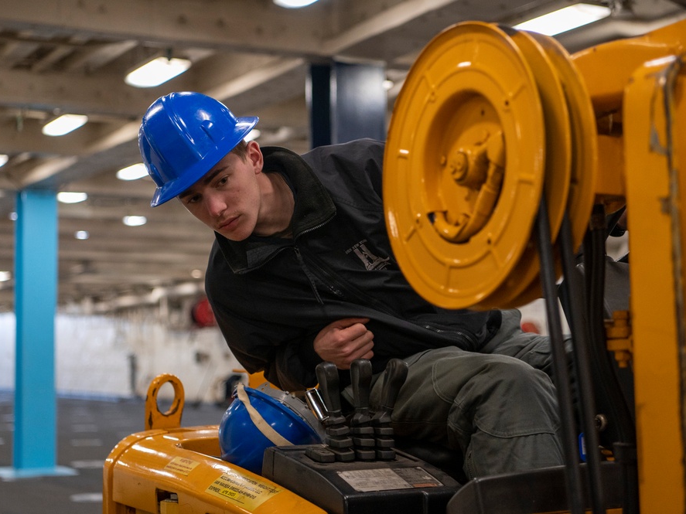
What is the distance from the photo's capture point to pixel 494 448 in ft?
5.30

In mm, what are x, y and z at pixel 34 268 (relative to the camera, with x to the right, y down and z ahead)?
(-3349, 126, 9859)

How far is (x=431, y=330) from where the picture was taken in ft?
6.85

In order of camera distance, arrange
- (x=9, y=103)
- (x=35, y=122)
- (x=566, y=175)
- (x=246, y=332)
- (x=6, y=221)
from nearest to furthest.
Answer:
(x=566, y=175)
(x=246, y=332)
(x=9, y=103)
(x=35, y=122)
(x=6, y=221)

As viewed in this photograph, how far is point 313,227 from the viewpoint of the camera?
2109 mm

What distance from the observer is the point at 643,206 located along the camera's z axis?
3.69 ft

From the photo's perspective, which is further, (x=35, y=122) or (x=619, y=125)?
(x=35, y=122)

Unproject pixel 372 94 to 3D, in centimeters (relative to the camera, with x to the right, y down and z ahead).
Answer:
(19, -106, 593)

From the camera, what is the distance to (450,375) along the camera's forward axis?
5.94ft

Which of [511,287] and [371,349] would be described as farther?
[371,349]

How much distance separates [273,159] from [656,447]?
136cm

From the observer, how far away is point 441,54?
4.53 feet

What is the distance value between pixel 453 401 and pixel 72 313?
1084 inches

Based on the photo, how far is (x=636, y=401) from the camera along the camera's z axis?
1.14 m

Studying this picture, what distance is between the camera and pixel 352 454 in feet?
5.52

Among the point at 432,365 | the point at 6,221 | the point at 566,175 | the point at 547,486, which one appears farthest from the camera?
the point at 6,221

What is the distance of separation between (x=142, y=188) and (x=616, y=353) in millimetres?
10057

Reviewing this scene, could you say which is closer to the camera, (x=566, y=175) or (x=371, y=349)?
(x=566, y=175)

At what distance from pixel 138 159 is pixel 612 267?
8060mm

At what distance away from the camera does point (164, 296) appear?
23.4 meters

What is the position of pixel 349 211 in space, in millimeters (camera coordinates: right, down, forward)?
(17, -108, 2160)

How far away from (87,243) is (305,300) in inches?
592

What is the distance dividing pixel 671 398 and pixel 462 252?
0.35 meters
